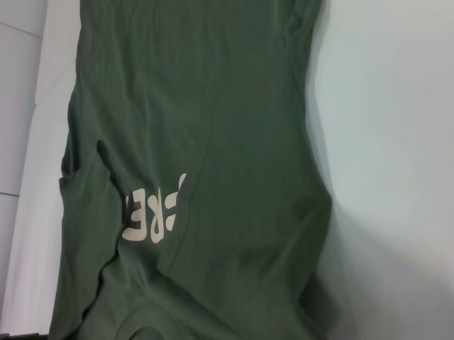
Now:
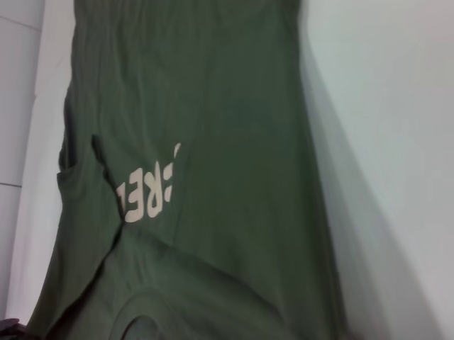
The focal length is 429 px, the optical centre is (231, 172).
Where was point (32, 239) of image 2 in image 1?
[29, 253]
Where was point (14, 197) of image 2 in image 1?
[11, 206]
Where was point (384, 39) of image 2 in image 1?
[405, 101]
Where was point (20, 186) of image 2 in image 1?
[17, 196]
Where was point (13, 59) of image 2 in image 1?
[12, 66]
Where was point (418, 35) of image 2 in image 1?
[441, 103]
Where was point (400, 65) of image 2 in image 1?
[422, 131]
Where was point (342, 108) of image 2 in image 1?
[359, 167]
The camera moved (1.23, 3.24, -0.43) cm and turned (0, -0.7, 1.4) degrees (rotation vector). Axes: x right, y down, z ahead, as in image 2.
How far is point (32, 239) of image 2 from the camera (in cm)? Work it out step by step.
In image 1: (29, 253)
Lens distortion: small
With the camera's turn undone = (29, 253) rotated by (0, 0.7, -1.4) degrees = (37, 257)
Parallax in y = 257 - 239 = 18 px
Pixels from centre = 257 - 172 = 85 px
Depth = (focal length · move down - pixels from centre · move ahead) / parallax = (429 · 3.24 - 85 · (-0.43)) / 18 = (1389.96 - (-36.55)) / 18 = 1426.51 / 18 = 79.3 cm
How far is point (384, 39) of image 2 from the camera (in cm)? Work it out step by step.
In image 1: (405, 101)
Lens distortion: small
With the camera's turn undone = (405, 101) rotated by (0, 0.7, -1.4) degrees = (409, 96)
Parallax in y = 96 - 39 = 57 px
Pixels from centre = 96 - 172 = -76 px
Depth = (focal length · move down - pixels from centre · move ahead) / parallax = (429 · 3.24 - (-76) · (-0.43)) / 57 = (1389.96 - 32.68) / 57 = 1357.28 / 57 = 23.8 cm
